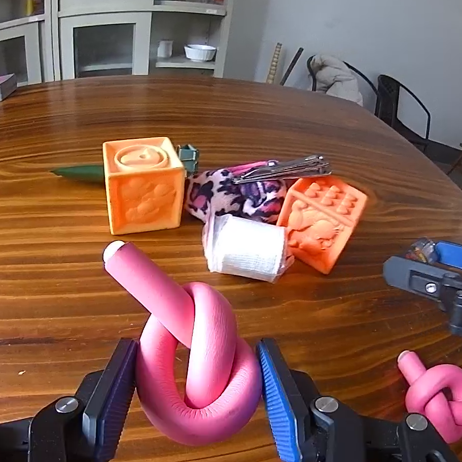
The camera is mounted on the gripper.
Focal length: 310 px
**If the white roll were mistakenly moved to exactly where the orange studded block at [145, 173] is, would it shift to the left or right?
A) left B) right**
A

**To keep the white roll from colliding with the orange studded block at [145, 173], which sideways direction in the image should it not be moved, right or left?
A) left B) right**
A

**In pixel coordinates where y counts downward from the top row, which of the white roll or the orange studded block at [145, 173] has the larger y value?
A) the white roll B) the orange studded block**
A

